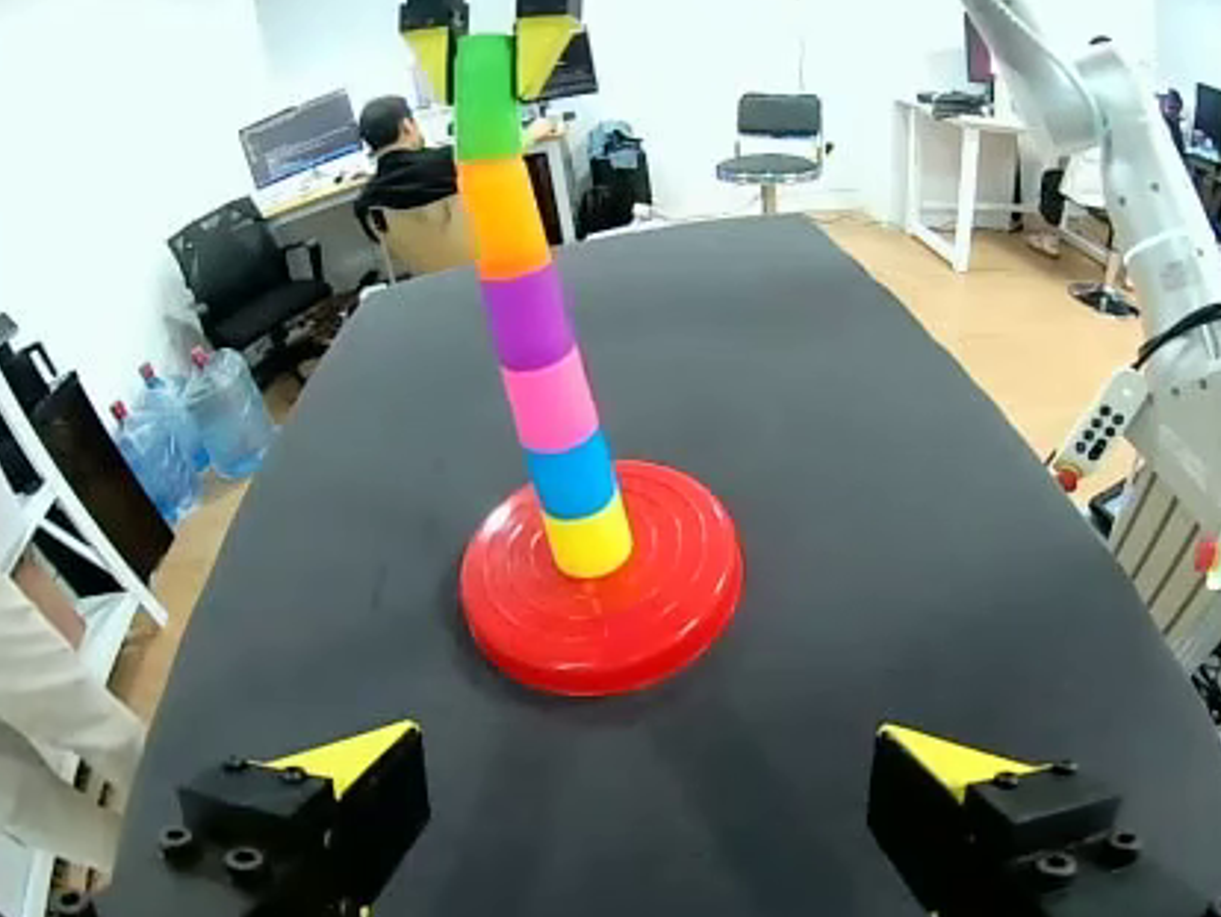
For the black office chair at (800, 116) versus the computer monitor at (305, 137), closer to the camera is the black office chair.
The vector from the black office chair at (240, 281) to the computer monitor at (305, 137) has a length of 1087 mm.
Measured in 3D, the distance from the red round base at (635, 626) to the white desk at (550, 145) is 2565 mm.
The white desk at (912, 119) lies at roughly 2585 mm from the camera.
